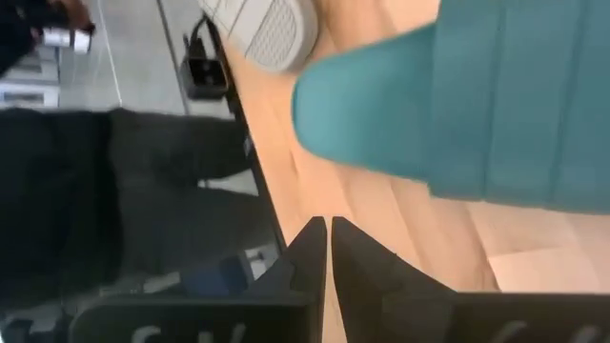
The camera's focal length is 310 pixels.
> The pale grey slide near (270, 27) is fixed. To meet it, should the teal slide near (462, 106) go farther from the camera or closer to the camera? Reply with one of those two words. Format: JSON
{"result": "farther"}
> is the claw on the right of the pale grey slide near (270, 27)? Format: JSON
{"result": true}
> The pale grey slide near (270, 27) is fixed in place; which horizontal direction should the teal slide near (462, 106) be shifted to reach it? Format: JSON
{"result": "left"}
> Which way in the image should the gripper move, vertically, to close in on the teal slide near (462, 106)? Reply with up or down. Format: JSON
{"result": "up"}
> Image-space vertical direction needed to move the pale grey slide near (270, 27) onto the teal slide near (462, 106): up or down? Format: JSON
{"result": "down"}
